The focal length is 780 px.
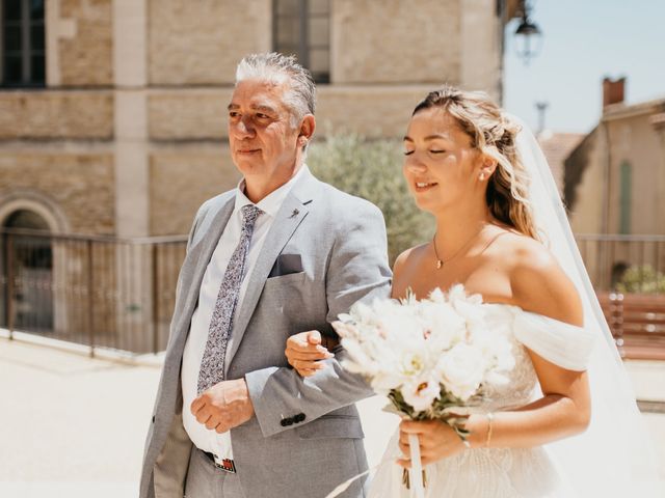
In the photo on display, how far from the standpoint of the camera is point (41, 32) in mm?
14008

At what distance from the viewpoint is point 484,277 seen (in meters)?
1.96

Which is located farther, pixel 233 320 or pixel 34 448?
pixel 34 448

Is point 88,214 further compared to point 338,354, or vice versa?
point 88,214

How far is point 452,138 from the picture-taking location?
1.99m

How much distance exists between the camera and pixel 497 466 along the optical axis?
2.01m

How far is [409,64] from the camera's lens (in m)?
13.1

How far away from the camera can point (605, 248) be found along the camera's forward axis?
21359 millimetres

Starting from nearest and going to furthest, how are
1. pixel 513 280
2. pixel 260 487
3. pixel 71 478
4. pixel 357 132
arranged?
pixel 513 280 < pixel 260 487 < pixel 71 478 < pixel 357 132

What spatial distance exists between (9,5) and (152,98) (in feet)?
10.9

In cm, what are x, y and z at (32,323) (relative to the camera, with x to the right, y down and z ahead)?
(-531, 132, 1386)

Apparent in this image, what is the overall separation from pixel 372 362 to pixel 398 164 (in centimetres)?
924

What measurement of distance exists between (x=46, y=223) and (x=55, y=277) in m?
1.09

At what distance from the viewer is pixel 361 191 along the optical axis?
10.2 meters

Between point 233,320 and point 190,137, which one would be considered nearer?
point 233,320

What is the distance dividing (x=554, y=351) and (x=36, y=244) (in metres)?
13.6

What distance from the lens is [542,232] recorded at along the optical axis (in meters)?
2.15

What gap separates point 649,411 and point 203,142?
8.97m

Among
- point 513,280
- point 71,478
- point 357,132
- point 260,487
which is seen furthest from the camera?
point 357,132

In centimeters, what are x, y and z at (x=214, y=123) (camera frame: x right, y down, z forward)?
(-202, -214, 1338)

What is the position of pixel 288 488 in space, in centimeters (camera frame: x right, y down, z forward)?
(-13, 70, 229)

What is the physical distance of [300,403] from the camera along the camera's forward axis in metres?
2.18

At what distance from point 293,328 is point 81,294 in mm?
11949
